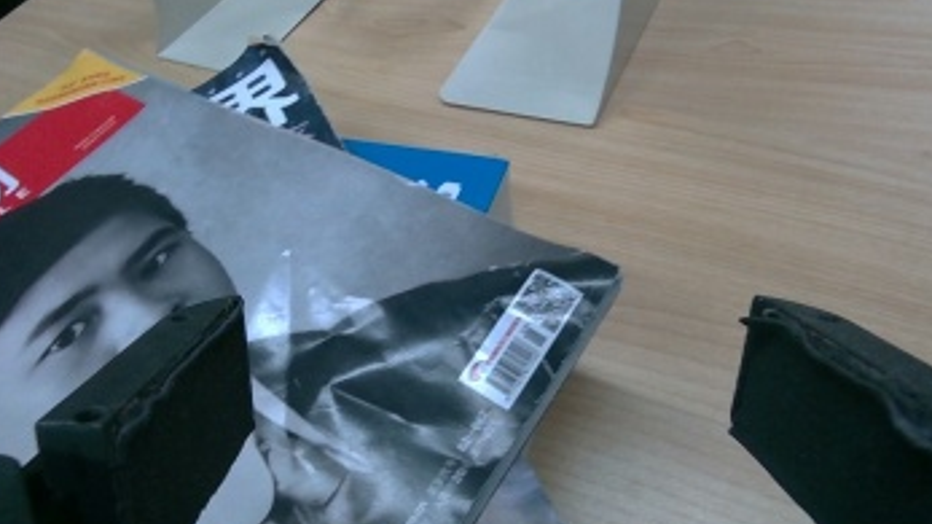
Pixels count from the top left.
Which side of the image centre has room free of the book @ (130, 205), left or right?
A: left
B: right
=> B
Should a centred tool travel away from or towards the right side of the frame to grab the book?
A: towards
B: away from
=> B
